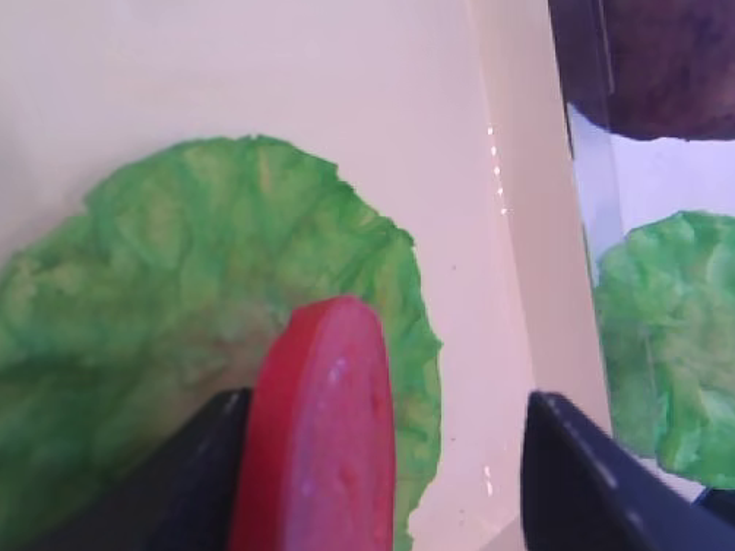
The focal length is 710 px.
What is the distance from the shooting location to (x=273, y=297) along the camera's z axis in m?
0.16

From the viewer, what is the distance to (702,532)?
0.08 metres

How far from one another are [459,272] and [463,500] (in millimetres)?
74

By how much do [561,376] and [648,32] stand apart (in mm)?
120

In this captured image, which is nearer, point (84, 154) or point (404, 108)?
point (84, 154)

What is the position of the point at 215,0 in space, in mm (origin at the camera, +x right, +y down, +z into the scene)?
(-36, -65, 169)

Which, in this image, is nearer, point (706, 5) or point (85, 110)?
point (85, 110)

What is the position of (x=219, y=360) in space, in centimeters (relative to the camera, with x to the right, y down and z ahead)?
(-3.0, 1.7, 14.8)

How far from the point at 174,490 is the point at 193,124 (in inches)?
3.98

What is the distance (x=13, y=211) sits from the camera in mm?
141

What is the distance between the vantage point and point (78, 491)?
13.0cm

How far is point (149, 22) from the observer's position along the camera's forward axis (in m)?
0.16

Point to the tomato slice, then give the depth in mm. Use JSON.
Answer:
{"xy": [319, 475], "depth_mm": 107}

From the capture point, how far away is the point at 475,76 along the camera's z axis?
234mm

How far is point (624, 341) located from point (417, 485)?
5.16 inches

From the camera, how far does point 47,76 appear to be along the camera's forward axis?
0.14 meters

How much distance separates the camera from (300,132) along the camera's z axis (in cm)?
18.6

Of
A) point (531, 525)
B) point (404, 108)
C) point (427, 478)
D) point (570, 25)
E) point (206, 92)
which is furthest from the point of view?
point (570, 25)
